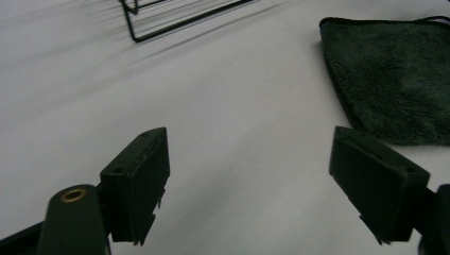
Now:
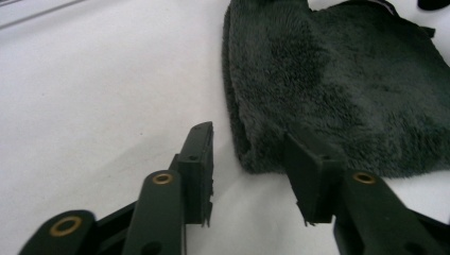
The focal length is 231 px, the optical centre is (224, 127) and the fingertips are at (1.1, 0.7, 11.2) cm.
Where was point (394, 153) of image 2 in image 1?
out of view
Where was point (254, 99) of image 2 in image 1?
[362, 79]
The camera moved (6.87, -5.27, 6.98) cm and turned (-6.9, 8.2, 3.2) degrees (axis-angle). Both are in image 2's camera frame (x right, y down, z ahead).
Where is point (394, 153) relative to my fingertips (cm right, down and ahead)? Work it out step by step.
Same point in image 1: out of view, so can't triangulate
Depth ~ 12.3 cm
Right of the camera = (x - centre x) * depth / focal length = (394 - 224) * 12.3 / 231 = 9.1 cm
Down from the camera = (y - centre y) * depth / focal length = (153 - 127) * 12.3 / 231 = 1.4 cm
Offset = (right, down, depth) - fingertips = (9.1, 1.4, 12.3) - (1.1, 0.7, 11.2) = (8.0, 0.7, 1.1) cm
Between the fingers? no
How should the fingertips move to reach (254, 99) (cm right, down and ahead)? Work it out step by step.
Same point in image 1: (362, 79)
Lens distortion: small
Corrected for the turn = (362, 79) rotated by (6.9, -8.2, -3.2) degrees = (321, 47)
Parallax in x = 321 - 254 = 67 px
Pixels from centre = 321 - 224 = 97 px
Depth = (focal length * move right - pixels from centre * move ahead) / parallax = (231 * 6.87 - 97 * 6.98) / 67 = (1586.97 - 677.06) / 67 = 909.91 / 67 = 13.6 cm
Right of the camera = (x - centre x) * depth / focal length = (254 - 224) * 13.6 / 231 = 1.8 cm
Down from the camera = (y - centre y) * depth / focal length = (99 - 127) * 13.6 / 231 = -1.6 cm
Offset = (right, down, depth) - fingertips = (1.8, -1.6, 13.6) - (1.1, 0.7, 11.2) = (0.7, -2.3, 2.4) cm
Between the fingers? no
